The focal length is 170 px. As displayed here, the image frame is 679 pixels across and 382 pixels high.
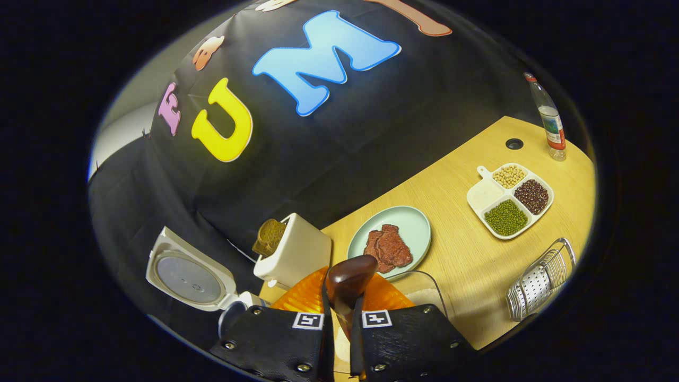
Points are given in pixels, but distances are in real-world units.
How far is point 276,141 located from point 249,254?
67.4 cm

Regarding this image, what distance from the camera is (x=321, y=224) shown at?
59.2 centimetres

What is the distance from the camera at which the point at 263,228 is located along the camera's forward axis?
1.281ft

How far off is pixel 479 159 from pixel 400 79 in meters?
0.286

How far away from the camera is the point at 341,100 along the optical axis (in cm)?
34.7

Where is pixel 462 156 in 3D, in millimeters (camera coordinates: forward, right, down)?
(352, 321, -115)

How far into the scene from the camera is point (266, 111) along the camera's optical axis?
388 millimetres

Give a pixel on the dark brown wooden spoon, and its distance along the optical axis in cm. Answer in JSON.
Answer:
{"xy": [348, 278], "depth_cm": 8.4}

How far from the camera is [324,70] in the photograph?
0.299 meters

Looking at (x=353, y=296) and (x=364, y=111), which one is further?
(x=364, y=111)

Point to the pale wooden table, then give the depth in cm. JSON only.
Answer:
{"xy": [467, 254], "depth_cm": 20.8}

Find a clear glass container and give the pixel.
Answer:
[424,288]

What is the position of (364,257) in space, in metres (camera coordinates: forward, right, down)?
(0.097, 0.014, 0.044)

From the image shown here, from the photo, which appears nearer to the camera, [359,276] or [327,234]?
[359,276]

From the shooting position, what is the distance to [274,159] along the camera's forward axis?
47.6cm

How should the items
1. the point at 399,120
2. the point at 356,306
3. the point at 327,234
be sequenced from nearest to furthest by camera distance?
1. the point at 356,306
2. the point at 399,120
3. the point at 327,234

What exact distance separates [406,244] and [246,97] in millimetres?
609

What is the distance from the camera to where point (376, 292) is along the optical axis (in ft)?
0.308

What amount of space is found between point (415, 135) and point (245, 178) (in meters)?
0.557

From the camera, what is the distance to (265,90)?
1.147ft

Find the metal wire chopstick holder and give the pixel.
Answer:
[540, 278]
